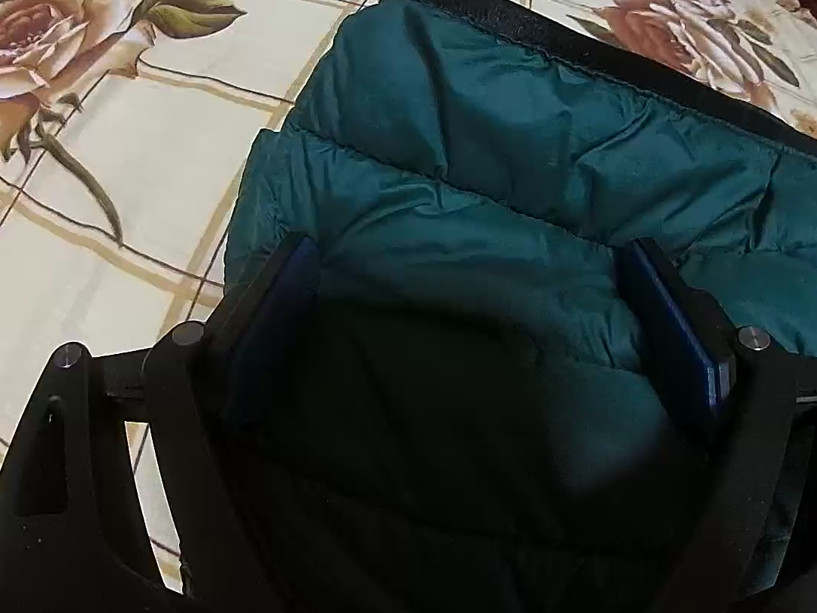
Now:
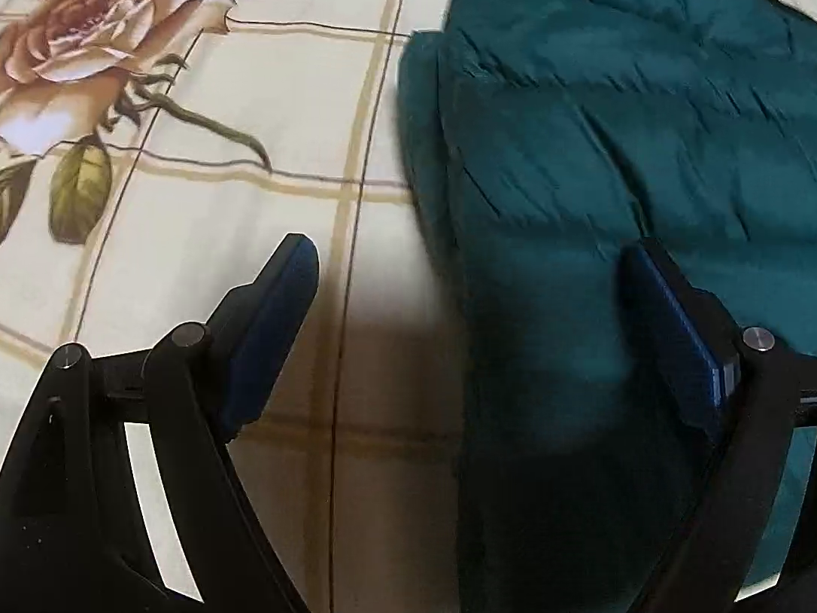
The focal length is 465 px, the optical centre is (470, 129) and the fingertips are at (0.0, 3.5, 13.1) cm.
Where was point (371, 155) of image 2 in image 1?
[220, 252]
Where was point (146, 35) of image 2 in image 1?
[67, 65]
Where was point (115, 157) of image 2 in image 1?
[1, 191]
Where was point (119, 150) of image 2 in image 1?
[6, 184]
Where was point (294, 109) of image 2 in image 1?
[162, 179]
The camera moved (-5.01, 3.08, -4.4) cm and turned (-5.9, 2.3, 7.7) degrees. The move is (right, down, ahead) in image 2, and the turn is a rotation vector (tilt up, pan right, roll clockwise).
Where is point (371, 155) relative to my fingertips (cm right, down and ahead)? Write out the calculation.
Match in image 1: (220, 252)
Lens distortion: too large to triangulate
Depth ≈ 19.5 cm
Right of the camera = (x − centre x) × depth / focal length = (371 − 470) × 19.5 / 465 = -4.2 cm
Down from the camera = (y − centre y) × depth / focal length = (155 − 129) × 19.5 / 465 = 1.1 cm
From the fingertips = (right, down, depth) − fingertips = (-4.2, 1.1, 19.5) − (0.0, 3.5, 13.1) = (-4.2, -2.4, 6.4) cm
Between the fingers? no
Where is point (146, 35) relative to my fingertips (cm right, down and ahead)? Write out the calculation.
Match in image 1: (67, 65)
Lens distortion: too large to triangulate
Depth ≈ 21.4 cm
Right of the camera ≈ -18.4 cm
Down from the camera ≈ -5.3 cm
From the fingertips = (right, down, depth) − fingertips = (-18.4, -5.3, 21.4) − (0.0, 3.5, 13.1) = (-18.4, -8.8, 8.3) cm
Between the fingers? no
